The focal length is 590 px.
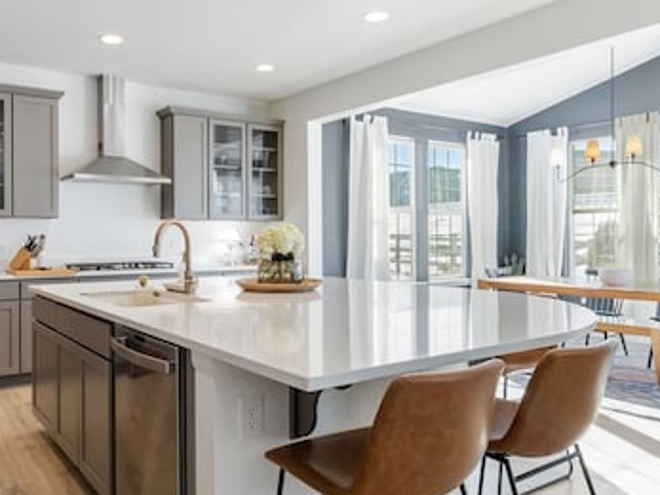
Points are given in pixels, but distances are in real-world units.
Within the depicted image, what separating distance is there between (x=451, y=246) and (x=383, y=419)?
21.1 feet

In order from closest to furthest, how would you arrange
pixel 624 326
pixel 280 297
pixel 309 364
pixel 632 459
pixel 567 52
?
pixel 309 364 < pixel 280 297 < pixel 632 459 < pixel 567 52 < pixel 624 326

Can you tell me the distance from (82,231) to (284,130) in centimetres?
231

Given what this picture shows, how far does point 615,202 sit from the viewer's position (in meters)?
7.38

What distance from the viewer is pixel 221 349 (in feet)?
4.65

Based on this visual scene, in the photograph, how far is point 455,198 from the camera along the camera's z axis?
7624 millimetres

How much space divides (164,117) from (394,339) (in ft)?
14.9

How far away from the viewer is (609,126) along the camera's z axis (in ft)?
24.0

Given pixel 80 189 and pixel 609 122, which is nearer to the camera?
pixel 80 189

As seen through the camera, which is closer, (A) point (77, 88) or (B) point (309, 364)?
(B) point (309, 364)

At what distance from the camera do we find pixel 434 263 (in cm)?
735

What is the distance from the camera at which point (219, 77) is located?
533 cm

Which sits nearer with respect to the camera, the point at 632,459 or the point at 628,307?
the point at 632,459

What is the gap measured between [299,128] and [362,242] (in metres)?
1.35

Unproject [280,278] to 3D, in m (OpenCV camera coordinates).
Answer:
(-0.25, 0.15, 2.81)

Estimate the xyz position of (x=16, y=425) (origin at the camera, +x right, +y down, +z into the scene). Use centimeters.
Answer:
(-193, 109, 341)

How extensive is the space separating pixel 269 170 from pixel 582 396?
15.7ft

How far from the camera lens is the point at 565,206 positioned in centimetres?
781

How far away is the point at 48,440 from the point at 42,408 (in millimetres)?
234

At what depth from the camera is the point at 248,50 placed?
4601 mm

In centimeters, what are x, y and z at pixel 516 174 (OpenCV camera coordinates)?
(250, -99, 827)

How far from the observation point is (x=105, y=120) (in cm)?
509

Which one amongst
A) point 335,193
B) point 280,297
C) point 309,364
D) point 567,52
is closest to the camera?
point 309,364
